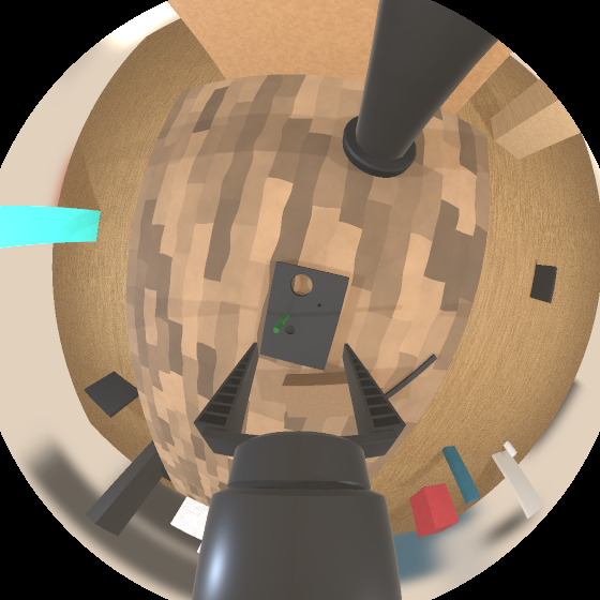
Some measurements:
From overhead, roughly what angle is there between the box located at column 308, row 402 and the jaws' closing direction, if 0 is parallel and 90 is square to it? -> 7 deg
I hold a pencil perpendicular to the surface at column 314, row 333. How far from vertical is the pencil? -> 0 deg
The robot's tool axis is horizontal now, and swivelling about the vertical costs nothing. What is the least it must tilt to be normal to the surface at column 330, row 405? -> 90 deg
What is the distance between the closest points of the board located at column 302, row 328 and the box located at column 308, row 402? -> 8 mm
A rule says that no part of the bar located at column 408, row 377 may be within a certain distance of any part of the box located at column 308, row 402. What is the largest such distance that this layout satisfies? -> 13 mm
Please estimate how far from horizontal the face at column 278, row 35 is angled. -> 90 deg
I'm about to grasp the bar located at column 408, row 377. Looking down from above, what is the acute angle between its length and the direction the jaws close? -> 45 deg
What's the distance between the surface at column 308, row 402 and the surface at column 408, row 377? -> 139 mm
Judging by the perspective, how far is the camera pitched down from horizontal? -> 77 deg
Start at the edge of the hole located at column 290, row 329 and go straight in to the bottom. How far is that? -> 5 mm
